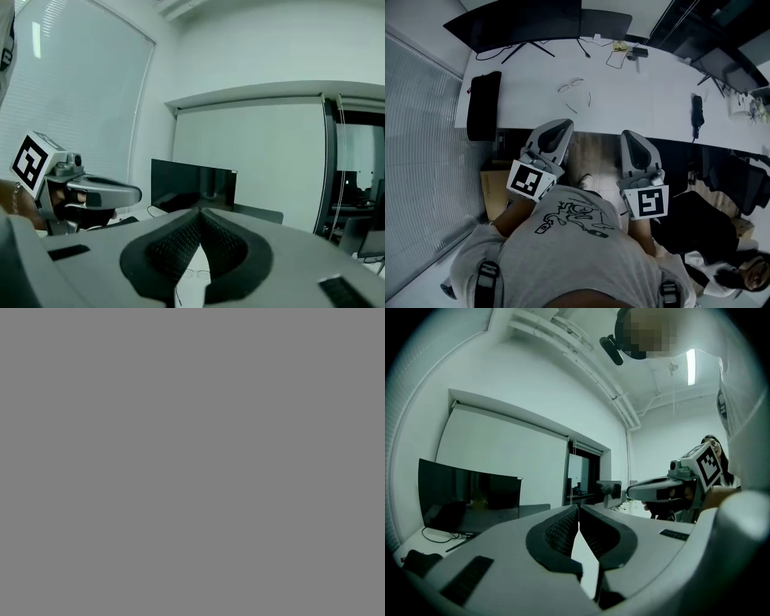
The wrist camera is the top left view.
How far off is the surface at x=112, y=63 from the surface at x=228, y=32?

1162 millimeters or so.

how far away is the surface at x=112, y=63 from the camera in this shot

854 millimeters, roughly.

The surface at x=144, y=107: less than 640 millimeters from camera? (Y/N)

N

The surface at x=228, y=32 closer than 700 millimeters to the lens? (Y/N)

N

